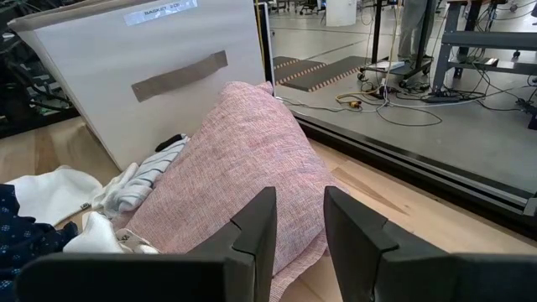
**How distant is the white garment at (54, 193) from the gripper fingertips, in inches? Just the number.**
14.9

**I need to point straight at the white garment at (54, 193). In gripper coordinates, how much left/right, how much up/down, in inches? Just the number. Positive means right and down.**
-11.5, 4.6

